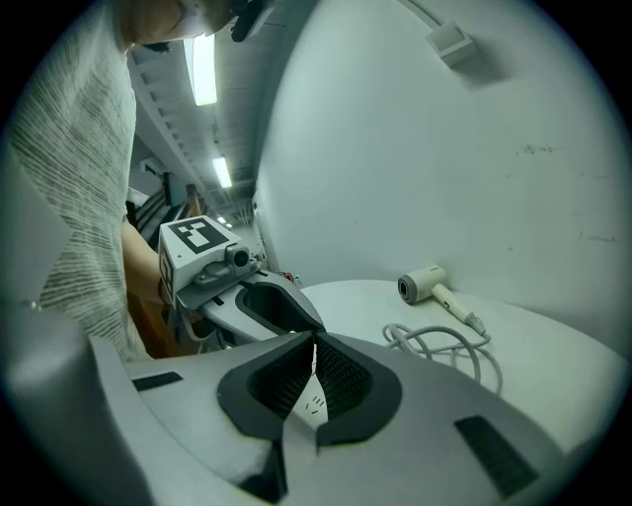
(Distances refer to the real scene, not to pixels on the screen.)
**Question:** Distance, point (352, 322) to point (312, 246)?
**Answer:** I'd say 0.805 m.

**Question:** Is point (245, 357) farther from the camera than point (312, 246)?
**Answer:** no

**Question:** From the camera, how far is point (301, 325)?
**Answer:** Roughly 0.139 m.

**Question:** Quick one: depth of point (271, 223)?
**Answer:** Roughly 2.290 m from the viewpoint.

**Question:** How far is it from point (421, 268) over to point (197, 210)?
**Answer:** Estimated: 3.031 m.

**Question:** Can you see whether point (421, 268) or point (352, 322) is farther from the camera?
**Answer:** Farther: point (421, 268)

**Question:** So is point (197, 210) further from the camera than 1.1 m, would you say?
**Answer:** yes

